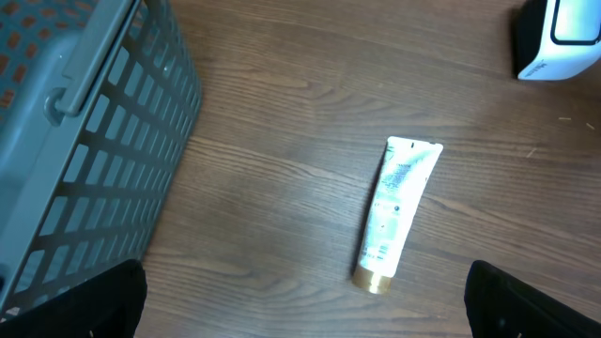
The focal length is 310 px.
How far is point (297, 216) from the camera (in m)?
0.434
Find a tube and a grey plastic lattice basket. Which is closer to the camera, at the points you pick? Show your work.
Tube: at (411, 155), depth ≈ 42.4 cm
Grey plastic lattice basket: at (100, 83), depth ≈ 19.0 cm
Depths: 19.0 < 42.4
Closer: grey plastic lattice basket
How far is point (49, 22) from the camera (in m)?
0.414
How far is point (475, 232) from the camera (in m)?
0.436
